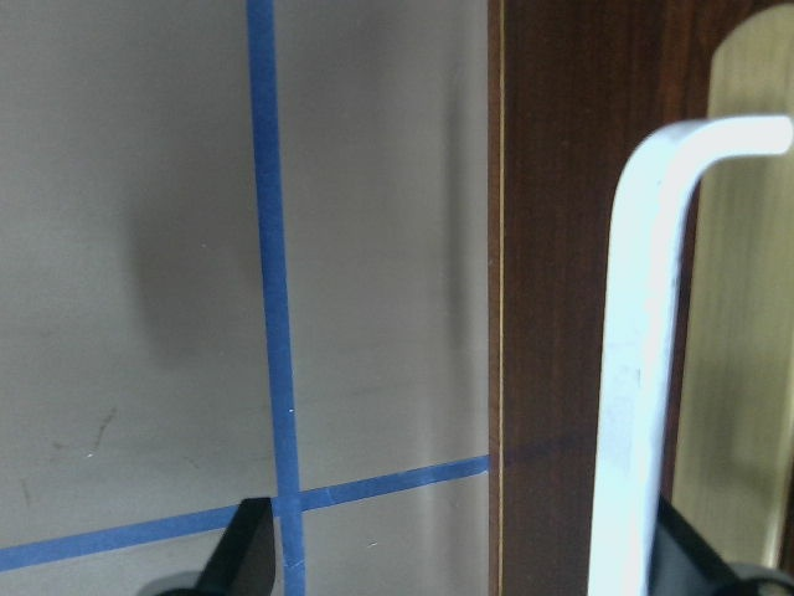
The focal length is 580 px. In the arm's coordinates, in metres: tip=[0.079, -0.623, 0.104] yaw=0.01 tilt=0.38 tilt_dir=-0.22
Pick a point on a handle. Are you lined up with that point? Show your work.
Handle: pixel (639, 374)
Where the gripper would land: (342, 384)
Gap right in the picture ≈ 0.024 m
Gap up in the picture ≈ 0.048 m
Picture right, in the arm's axes = (cos(yaw), sin(yaw)) = (cos(0.01), sin(0.01)) = (1.000, 0.010)
Picture up, in the arm's axes = (-sin(yaw), cos(yaw)) = (-0.010, 1.000)
Move = gap right · picture right + gap up · picture up = 0.024 · (1.000, 0.010) + 0.048 · (-0.010, 1.000) = (0.024, 0.048) m
Goal = tip + move = (0.079, -0.623) + (0.024, 0.048) = (0.103, -0.575) m
Distance to move = √(0.024² + 0.048²) = 0.054 m
Lined up (within 0.02 m)? 0.054 ≥ 0.02, so no
